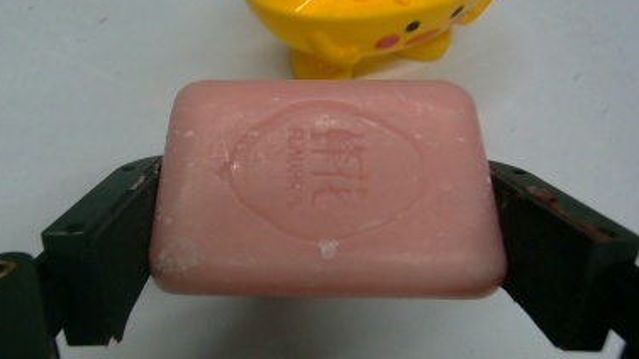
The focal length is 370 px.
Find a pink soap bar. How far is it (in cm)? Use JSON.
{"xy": [326, 200], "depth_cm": 7.7}
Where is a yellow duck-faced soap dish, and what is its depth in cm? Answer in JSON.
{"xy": [383, 17], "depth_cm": 13.1}
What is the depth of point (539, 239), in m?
0.070
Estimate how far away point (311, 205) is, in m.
0.077
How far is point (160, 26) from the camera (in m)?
0.203
